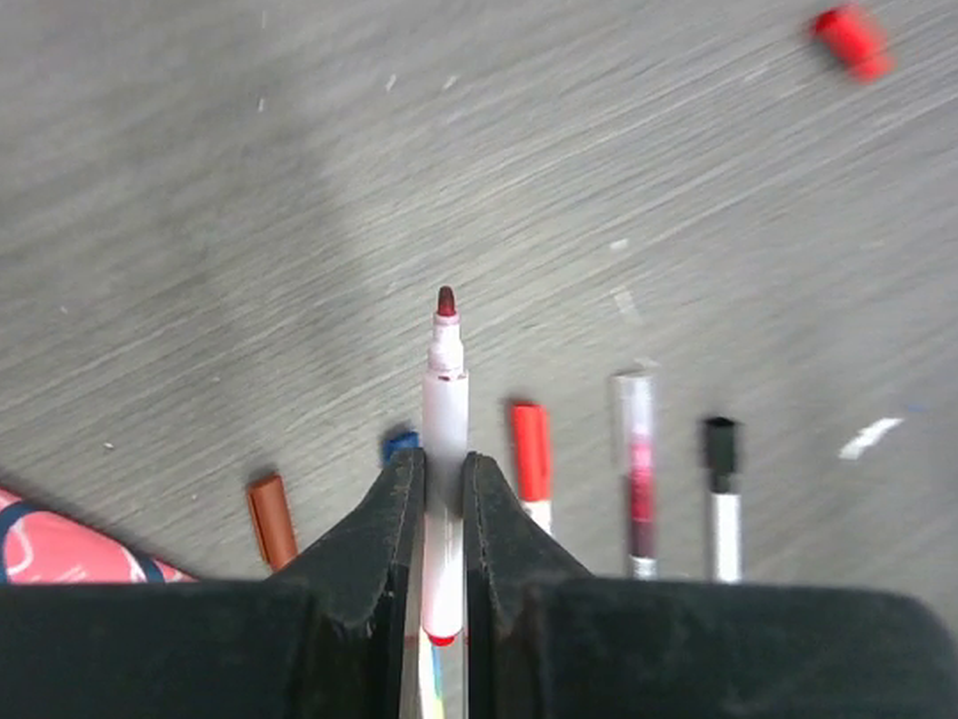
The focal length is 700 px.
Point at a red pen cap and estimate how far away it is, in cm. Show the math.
Location: (527, 418)
Endpoints: (528, 404), (536, 500)
Apparent size = sqrt((536 - 528)**2 + (500 - 404)**2) = 96 px
True size ~ 4.1 cm
Depth = focal length * true size / apparent size = 700 * 4.1 / 96 = 29.9 cm
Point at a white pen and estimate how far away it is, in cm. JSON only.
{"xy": [444, 379], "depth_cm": 13.2}
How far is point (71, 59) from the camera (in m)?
0.220
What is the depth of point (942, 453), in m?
0.349
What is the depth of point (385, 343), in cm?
26.6
